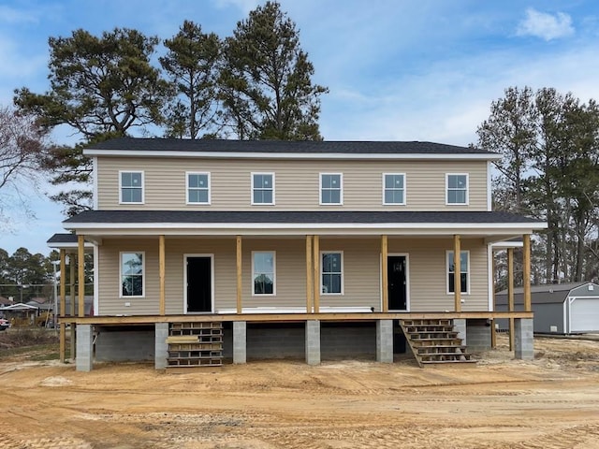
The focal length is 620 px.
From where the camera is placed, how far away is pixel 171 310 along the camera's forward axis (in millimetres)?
19312

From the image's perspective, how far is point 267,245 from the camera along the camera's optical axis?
19828 mm

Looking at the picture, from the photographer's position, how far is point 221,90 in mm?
35188

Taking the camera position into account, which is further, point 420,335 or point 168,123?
point 168,123

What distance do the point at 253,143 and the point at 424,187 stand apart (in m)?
5.95

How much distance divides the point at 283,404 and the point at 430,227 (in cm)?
794

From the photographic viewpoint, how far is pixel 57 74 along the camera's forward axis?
32438mm

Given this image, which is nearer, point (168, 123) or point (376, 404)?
point (376, 404)

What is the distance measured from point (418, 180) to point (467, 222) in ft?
10.5

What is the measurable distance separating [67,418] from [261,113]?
86.8 feet

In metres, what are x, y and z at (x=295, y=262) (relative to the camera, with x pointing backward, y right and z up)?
(-19.91, -0.13, -1.21)

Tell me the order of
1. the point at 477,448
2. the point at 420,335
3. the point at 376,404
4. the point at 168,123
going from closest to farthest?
1. the point at 477,448
2. the point at 376,404
3. the point at 420,335
4. the point at 168,123

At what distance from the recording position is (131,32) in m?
33.8

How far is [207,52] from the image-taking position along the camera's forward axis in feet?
115

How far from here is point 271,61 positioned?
35.8 metres

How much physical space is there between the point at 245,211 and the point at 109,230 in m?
4.63

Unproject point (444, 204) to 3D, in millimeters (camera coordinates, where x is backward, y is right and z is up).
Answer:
(-20703, 4791, 667)

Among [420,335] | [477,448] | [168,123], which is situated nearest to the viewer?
[477,448]

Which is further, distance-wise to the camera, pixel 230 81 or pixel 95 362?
pixel 230 81

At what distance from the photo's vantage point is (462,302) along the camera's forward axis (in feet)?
66.8

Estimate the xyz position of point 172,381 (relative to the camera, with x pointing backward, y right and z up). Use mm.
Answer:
(-14820, -3008, -3718)

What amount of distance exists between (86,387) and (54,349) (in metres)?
12.0

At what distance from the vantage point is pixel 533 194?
41.3m
